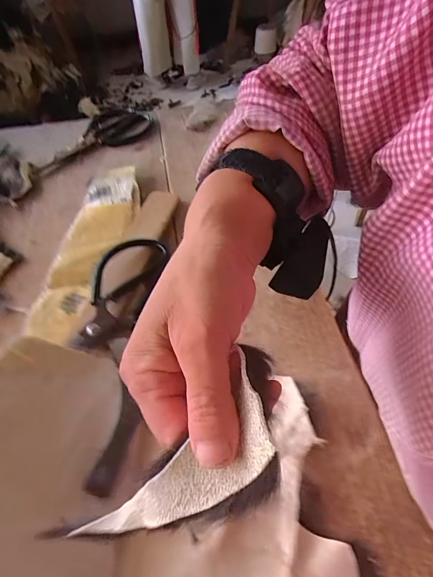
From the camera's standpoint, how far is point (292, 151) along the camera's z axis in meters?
0.234

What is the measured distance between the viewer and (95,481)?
0.258 meters

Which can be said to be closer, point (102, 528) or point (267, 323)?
point (102, 528)

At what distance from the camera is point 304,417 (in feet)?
0.954

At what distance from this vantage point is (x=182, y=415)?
0.549ft

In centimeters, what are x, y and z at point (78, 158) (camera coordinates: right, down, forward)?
(-22.1, -20.9, 55.3)

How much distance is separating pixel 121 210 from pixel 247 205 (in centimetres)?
28.9

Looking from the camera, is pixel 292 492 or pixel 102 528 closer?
pixel 102 528

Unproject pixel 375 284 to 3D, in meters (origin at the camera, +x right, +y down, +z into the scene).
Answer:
(0.119, -0.003, 0.258)

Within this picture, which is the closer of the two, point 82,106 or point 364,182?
point 364,182

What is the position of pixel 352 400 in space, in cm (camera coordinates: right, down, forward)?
(12.2, 10.1, 31.1)

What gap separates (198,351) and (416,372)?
0.151m

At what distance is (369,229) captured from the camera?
0.240 meters

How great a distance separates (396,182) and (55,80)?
2.819 m

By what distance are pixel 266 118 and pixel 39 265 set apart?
0.334m

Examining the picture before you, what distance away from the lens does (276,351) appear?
34.2 cm

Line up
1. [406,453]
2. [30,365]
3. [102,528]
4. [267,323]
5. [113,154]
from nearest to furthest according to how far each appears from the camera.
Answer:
[102,528]
[406,453]
[30,365]
[267,323]
[113,154]

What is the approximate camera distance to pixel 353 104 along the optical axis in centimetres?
22.1

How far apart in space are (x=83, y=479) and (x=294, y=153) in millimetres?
280

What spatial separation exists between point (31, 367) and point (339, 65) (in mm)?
319

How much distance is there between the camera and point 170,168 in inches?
21.17

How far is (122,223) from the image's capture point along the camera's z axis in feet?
1.441

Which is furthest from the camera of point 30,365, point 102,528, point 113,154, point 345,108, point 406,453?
point 113,154
